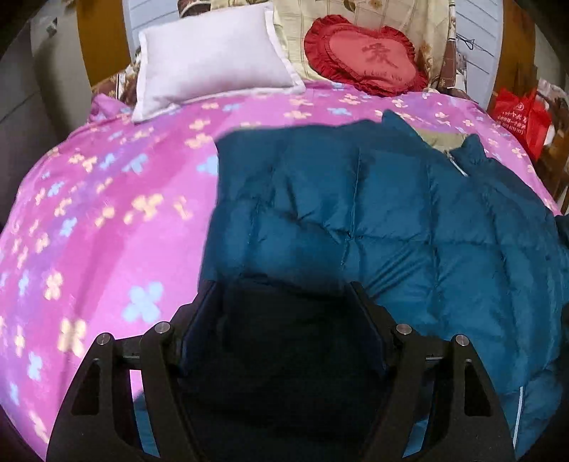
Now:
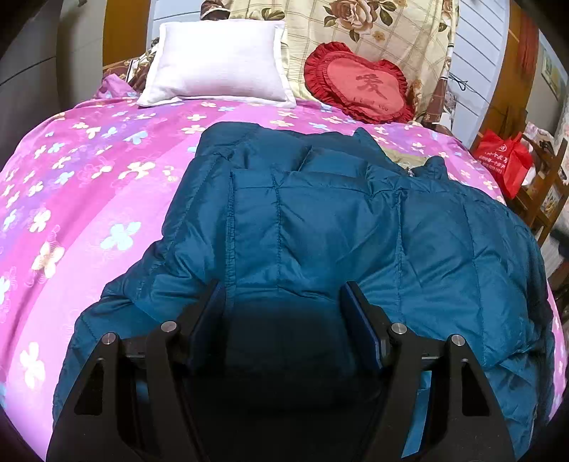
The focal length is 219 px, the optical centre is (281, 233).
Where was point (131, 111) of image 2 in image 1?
[126, 130]
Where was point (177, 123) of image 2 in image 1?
[180, 136]
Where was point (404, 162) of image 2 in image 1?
[440, 144]
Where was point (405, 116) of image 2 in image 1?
[420, 83]
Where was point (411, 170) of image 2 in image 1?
[449, 153]
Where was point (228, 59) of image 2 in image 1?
[221, 53]
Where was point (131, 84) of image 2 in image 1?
[122, 99]
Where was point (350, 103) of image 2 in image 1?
[362, 78]
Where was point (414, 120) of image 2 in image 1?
[429, 86]
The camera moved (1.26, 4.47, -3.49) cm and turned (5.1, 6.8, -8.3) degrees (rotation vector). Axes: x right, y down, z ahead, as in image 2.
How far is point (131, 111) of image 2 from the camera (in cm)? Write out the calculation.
In image 1: (126, 130)
Lens distortion: too large to triangulate
Depth by eye ~ 37.0 cm
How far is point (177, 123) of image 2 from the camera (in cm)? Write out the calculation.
In image 1: (180, 136)
Lens distortion: too large to triangulate
Depth by eye ~ 31.9 cm
